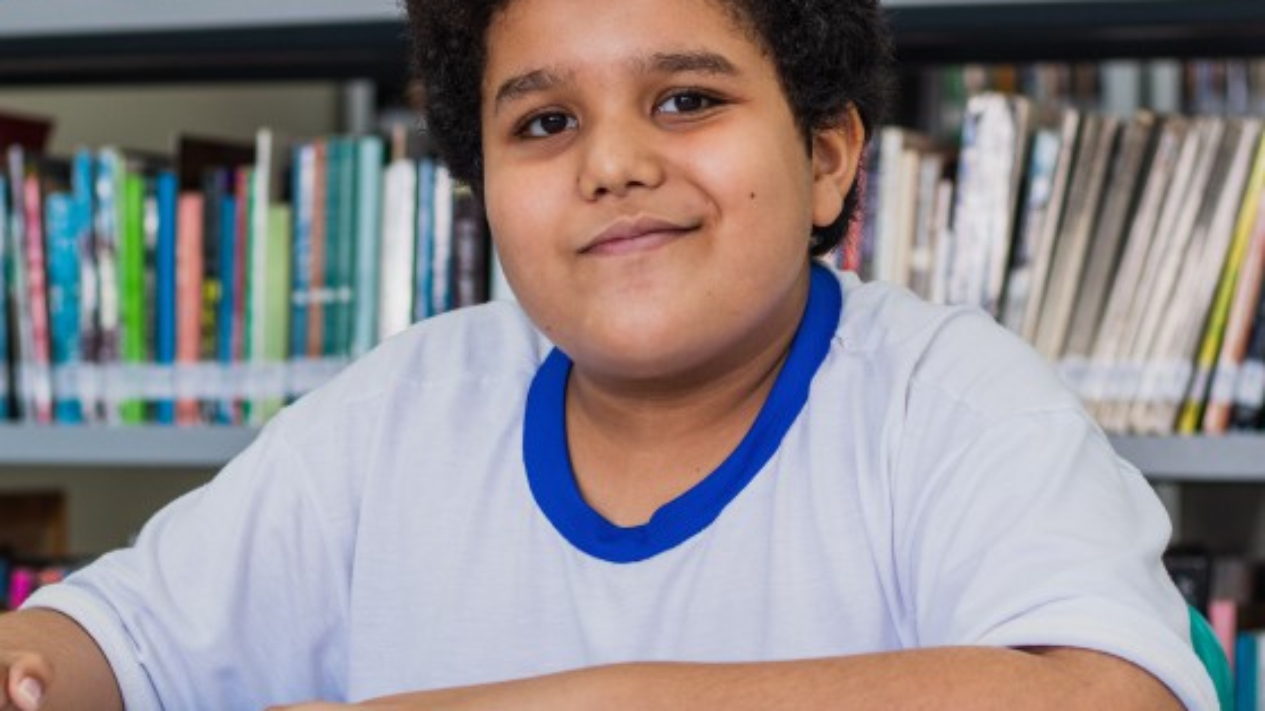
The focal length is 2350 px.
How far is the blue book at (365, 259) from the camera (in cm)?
214.5
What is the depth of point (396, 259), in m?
2.133
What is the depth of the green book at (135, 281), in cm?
221.1
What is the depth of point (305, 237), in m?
2.164
